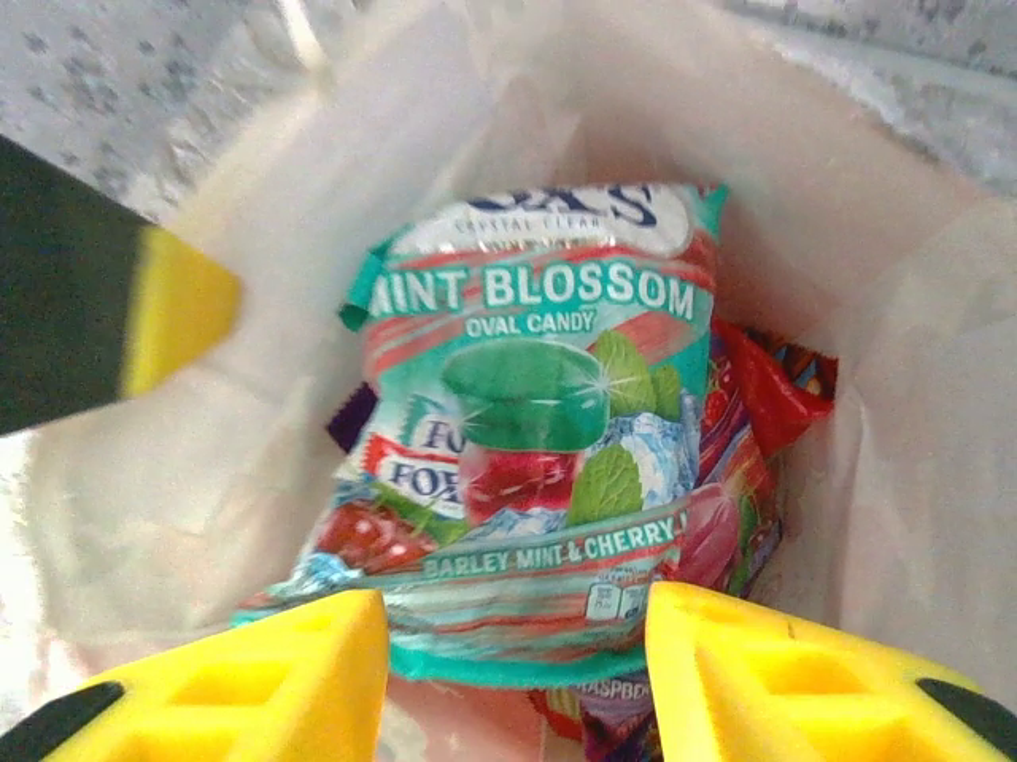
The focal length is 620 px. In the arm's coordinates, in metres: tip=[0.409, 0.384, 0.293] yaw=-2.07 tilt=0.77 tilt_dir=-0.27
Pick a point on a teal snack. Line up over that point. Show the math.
Teal snack: at (541, 413)
Where the gripper would land: (577, 599)
Offset right in the picture: about -0.006 m
Offset up in the picture: about 0.047 m
Picture right, in the arm's axes = (cos(yaw), sin(yaw)) = (cos(-2.07), sin(-2.07)) = (-0.479, -0.878)
Picture up, in the arm's axes = (-sin(yaw), cos(yaw)) = (0.878, -0.479)
Move = offset right * picture right + offset up * picture up = -0.006 * (-0.479, -0.878) + 0.047 * (0.878, -0.479) = (0.044, -0.017) m
New position = tip + move = (0.409, 0.384) + (0.044, -0.017) = (0.453, 0.367) m
Length of the move = sqrt(0.044^2 + (-0.017)^2) = 0.047 m
Lined up already (within 0.02 m)? 0.047 >= 0.02, so no
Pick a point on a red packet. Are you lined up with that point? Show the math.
Red packet: at (771, 381)
Where the gripper would land: (577, 599)
Offset right in the picture: about 0.063 m
Offset up in the picture: about 0.068 m
Picture right, in the arm's axes = (cos(yaw), sin(yaw)) = (cos(-2.07), sin(-2.07)) = (-0.479, -0.878)
Picture up, in the arm's axes = (-sin(yaw), cos(yaw)) = (0.878, -0.479)
Move = offset right * picture right + offset up * picture up = 0.063 * (-0.479, -0.878) + 0.068 * (0.878, -0.479) = (0.030, -0.088) m
New position = tip + move = (0.409, 0.384) + (0.030, -0.088) = (0.439, 0.296) m
Length of the move = sqrt(0.030^2 + (-0.088)^2) = 0.093 m
Lined up (within 0.02 m)? 0.093 >= 0.02, so no
